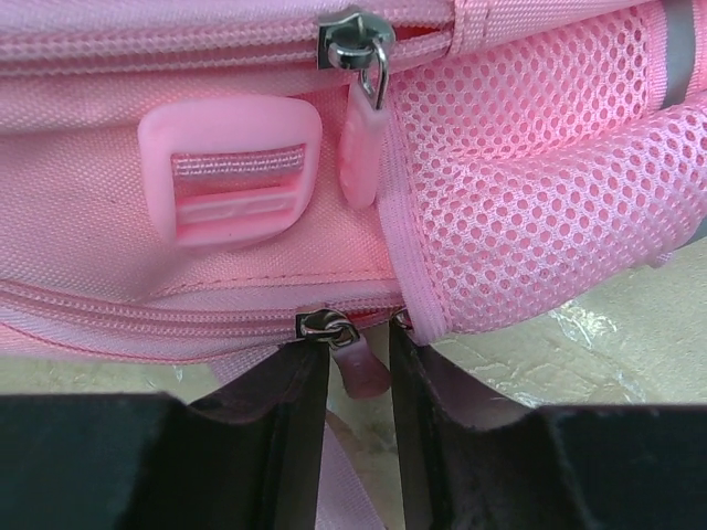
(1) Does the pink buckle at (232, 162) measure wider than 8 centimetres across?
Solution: No
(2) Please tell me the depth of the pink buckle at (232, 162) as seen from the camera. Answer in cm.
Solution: That's 8.6 centimetres.
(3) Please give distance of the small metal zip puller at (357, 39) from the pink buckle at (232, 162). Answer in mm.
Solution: Approximately 33 millimetres.
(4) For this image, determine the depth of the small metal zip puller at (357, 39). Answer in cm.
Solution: Estimated at 7.8 centimetres.
